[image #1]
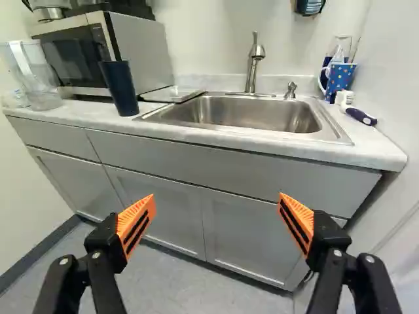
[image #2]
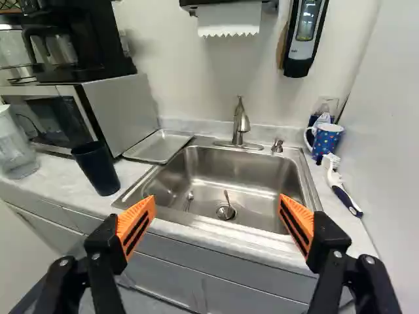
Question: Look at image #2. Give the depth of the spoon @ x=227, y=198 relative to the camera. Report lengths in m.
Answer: Depth: 0.784 metres.

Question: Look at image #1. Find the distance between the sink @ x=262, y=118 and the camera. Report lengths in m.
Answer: I'd estimate 0.793 metres.

